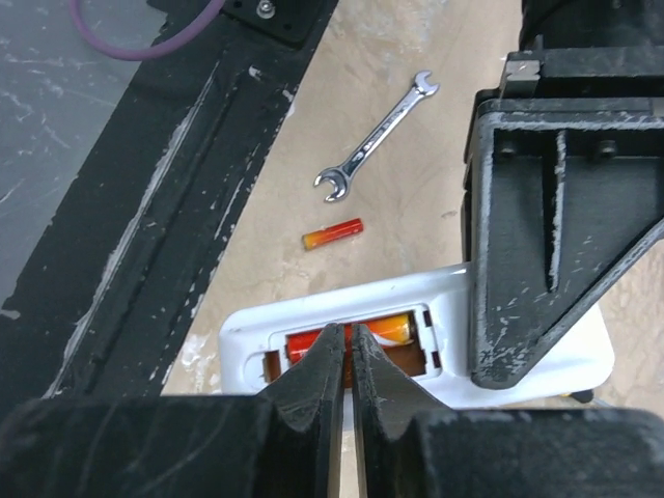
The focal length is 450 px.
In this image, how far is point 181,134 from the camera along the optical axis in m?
0.323

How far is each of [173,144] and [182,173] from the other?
22mm

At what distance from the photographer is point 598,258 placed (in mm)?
132

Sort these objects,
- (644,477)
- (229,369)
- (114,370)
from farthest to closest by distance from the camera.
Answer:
(114,370) → (229,369) → (644,477)

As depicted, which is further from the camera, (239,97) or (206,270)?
(239,97)

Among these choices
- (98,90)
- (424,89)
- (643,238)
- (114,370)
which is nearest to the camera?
(643,238)

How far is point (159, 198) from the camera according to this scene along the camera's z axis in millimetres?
314

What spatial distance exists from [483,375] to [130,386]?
0.785 feet

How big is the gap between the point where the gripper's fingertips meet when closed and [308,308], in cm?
1.7

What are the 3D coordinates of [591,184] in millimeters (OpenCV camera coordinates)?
(82, -20, 137)

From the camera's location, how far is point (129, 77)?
0.326m

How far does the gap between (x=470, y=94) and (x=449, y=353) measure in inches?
10.90

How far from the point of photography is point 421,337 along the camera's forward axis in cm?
14.5

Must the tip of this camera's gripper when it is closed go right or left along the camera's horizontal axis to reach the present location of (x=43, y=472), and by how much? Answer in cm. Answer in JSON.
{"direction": "left", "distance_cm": 2.5}

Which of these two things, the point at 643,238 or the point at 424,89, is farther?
the point at 424,89

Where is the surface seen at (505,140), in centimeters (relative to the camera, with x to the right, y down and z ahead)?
(5.4, -3.4, 13.8)

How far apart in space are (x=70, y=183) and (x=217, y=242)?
0.341ft

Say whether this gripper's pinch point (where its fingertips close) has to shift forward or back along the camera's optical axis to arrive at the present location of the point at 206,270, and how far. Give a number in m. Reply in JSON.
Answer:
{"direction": "forward", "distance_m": 0.162}

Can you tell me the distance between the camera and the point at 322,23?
1.163 ft

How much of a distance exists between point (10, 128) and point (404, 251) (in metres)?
0.280

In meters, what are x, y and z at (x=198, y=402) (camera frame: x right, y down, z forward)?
(-0.010, 0.012, 0.035)

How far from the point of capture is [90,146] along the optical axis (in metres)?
0.314

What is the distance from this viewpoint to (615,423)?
0.032 meters

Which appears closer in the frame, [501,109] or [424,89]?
[501,109]

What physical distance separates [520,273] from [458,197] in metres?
0.214

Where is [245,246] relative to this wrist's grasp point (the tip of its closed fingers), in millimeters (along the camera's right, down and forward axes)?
(-65, -30, 166)

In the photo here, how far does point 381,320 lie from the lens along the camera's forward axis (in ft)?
0.495
